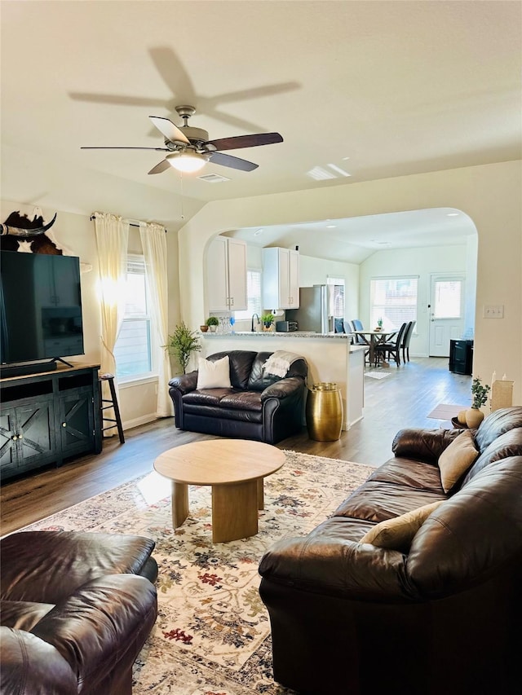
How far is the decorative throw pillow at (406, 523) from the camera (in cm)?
163.3
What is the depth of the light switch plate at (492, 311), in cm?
435.5
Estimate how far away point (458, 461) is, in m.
2.51
